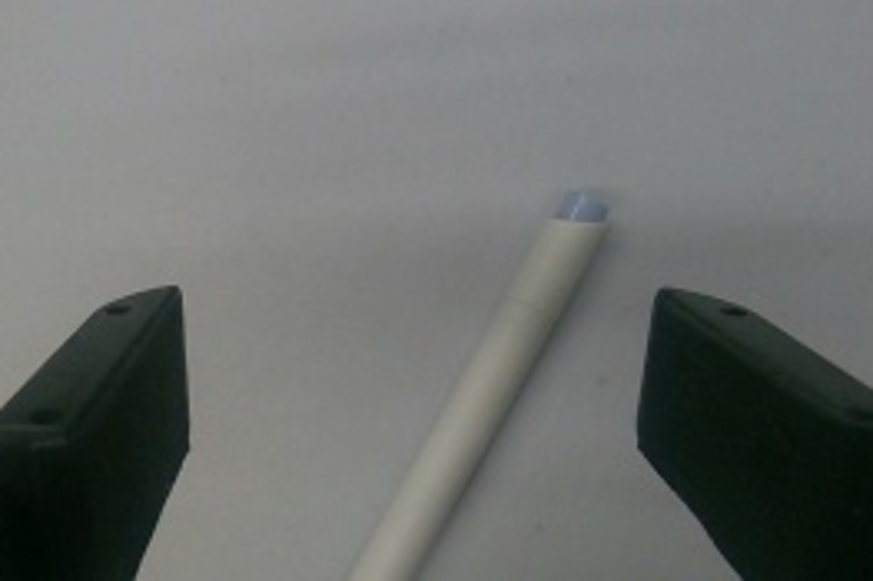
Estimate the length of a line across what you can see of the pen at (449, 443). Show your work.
True size ≈ 1.2 cm
Opposite edges: (433, 434), (479, 461)
Size in pixels = √((479 − 433)² + (461 − 434)²) = 53 px
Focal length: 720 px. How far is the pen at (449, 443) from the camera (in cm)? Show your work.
Depth = focal length × true size ÷ size in pixels = 720 × 1.2 ÷ 53 = 16.3 cm
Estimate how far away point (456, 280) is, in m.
0.172
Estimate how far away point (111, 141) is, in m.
0.208
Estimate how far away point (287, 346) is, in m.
0.182
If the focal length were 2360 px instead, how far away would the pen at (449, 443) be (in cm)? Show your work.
Depth = focal length × true size ÷ size in pixels = 2360 × 1.2 ÷ 53 = 53.4 cm
